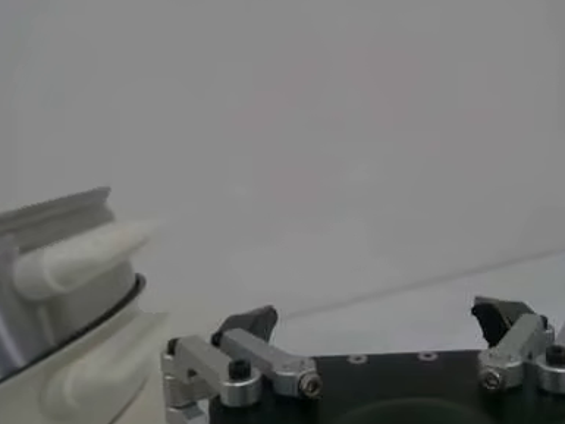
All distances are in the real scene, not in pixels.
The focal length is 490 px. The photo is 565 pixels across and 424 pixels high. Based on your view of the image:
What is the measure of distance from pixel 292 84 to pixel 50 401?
1.346 ft

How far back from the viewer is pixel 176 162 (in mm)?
618

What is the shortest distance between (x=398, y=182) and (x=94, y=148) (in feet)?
1.24

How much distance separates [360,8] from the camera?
53.1cm

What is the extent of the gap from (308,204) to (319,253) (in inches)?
2.48

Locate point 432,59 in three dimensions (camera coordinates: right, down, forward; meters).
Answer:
(0.170, -0.174, 0.528)

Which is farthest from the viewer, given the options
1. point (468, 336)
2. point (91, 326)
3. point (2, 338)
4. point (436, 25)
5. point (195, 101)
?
point (195, 101)

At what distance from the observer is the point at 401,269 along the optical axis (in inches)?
23.37

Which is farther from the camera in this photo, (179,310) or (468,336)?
(179,310)

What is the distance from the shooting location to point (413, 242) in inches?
22.92

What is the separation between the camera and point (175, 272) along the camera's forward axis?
65.2 centimetres

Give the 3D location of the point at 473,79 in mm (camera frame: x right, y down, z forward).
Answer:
(217, -151, 524)

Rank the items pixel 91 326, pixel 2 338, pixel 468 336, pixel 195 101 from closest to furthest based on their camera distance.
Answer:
pixel 2 338
pixel 91 326
pixel 468 336
pixel 195 101

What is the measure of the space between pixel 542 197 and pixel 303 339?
1.074 feet

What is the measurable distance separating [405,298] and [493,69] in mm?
285

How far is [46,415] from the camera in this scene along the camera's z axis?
26.8 cm

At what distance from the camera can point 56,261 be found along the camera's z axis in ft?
0.88

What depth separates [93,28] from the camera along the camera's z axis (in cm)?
60.4

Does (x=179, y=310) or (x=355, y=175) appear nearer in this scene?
(x=355, y=175)

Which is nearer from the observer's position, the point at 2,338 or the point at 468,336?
the point at 2,338

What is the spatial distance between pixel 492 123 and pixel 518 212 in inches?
4.40

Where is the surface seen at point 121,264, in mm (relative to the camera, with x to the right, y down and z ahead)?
(-104, 34, 335)

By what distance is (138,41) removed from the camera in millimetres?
596
